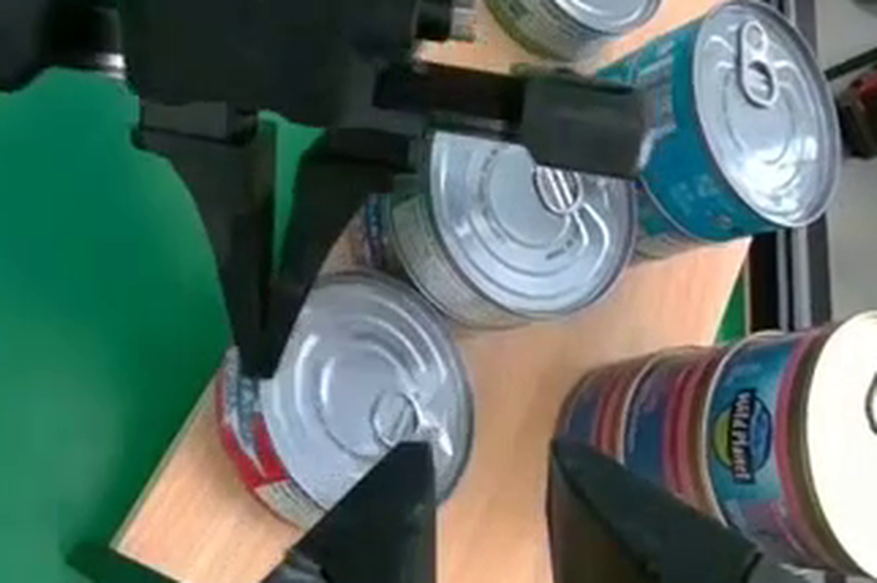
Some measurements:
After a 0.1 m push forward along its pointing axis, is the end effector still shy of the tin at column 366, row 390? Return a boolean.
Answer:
true
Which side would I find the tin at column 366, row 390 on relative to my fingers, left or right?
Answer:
left
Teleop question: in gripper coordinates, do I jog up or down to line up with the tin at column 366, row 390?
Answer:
down
